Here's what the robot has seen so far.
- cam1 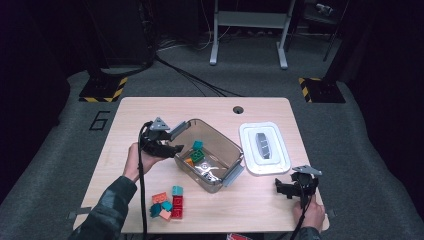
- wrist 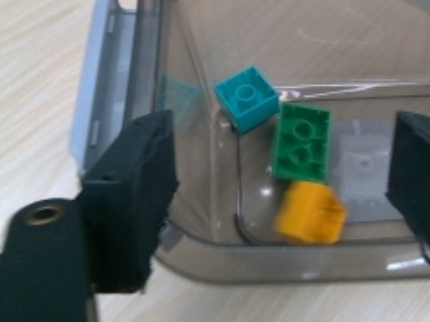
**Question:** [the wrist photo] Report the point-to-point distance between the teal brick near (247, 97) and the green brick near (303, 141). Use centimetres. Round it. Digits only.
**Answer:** 5

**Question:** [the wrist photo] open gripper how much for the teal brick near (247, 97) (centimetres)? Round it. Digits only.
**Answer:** 4

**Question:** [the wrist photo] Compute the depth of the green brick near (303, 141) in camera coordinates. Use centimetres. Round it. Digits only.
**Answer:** 24

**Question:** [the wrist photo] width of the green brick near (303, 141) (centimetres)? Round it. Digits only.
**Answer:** 3

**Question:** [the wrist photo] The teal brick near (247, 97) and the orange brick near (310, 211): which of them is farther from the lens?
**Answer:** teal brick

